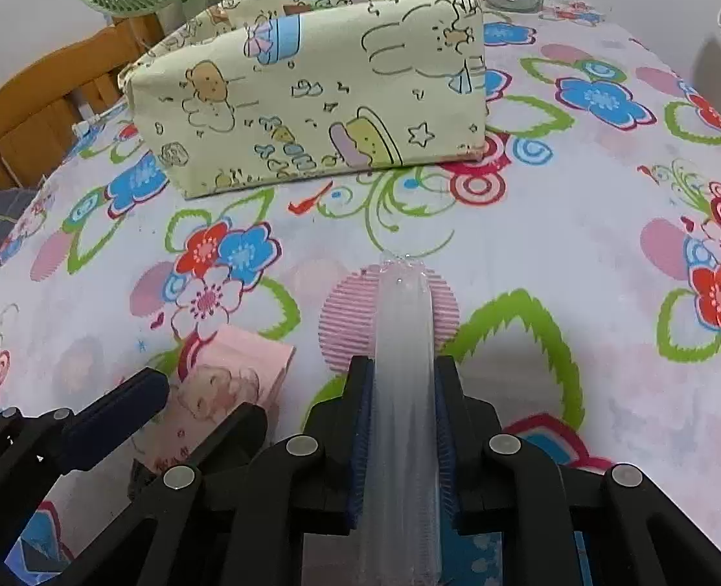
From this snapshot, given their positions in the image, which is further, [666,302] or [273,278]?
[273,278]

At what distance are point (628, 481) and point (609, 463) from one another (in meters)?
0.063

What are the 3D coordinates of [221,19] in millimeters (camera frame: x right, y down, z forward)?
(-120, -218, 255)

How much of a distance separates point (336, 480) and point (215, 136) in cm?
19.2

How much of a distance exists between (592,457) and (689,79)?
819mm

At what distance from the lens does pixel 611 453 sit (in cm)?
11.1

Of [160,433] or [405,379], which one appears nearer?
[405,379]

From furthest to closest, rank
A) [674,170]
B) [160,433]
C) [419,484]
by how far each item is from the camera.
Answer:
[674,170] > [160,433] > [419,484]

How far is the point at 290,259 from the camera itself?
195 millimetres

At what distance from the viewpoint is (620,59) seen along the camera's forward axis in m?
0.277

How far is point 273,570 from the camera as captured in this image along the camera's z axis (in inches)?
1.95

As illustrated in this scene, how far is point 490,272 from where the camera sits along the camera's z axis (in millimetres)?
166

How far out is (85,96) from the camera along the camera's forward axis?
2.053ft

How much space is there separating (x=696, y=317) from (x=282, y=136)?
0.729 ft

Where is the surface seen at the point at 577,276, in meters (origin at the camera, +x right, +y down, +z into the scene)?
(0.094, -0.006, 0.155)

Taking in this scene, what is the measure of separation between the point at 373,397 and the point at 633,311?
114 mm

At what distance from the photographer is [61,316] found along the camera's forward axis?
21.2 centimetres

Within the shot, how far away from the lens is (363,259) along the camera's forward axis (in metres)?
0.185

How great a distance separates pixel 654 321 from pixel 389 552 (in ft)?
0.446

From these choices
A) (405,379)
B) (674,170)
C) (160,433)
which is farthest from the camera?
(674,170)

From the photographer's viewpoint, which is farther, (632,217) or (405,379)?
(632,217)

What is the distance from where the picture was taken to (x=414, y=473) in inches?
3.91

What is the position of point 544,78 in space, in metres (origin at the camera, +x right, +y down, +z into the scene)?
(0.146, -0.173, 0.263)
